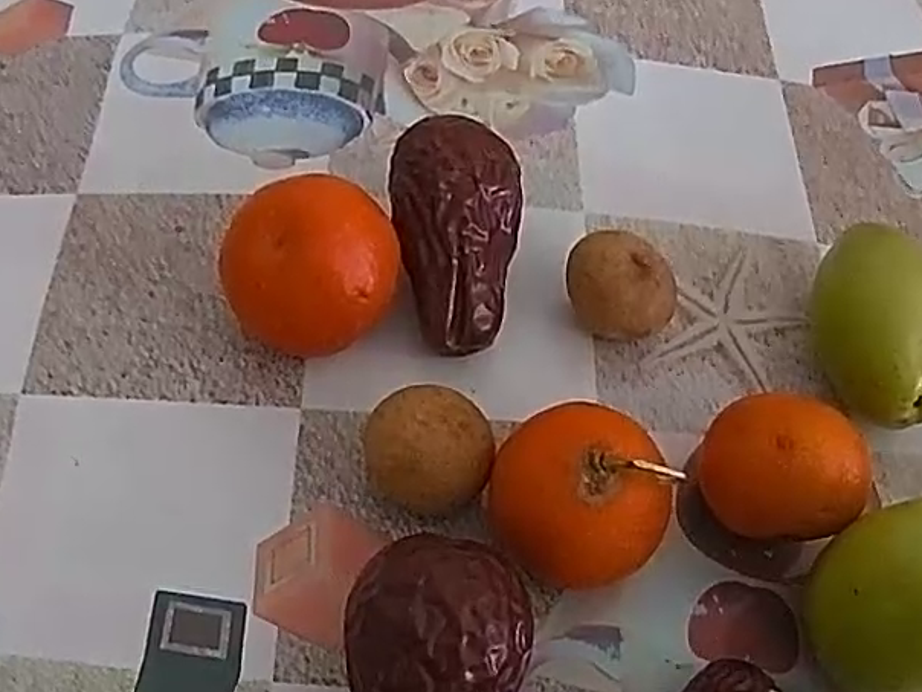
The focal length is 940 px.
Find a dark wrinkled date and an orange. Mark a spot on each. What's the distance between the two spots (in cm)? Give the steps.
Dark wrinkled date: at (458, 171), depth ≈ 19.5 cm
Orange: at (306, 261), depth ≈ 18.9 cm
Gap in the image plane ≈ 4.0 cm
Depth gap = 19.5 − 18.9 = 0.6 cm
Total distance = √(gap in the image plane² + depth gap²) = √(4.0² + 0.6²) = 4.0 cm
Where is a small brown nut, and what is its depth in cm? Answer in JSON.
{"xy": [618, 283], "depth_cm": 19.7}
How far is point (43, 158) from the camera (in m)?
0.244
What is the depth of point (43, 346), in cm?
21.9
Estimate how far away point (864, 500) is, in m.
0.171
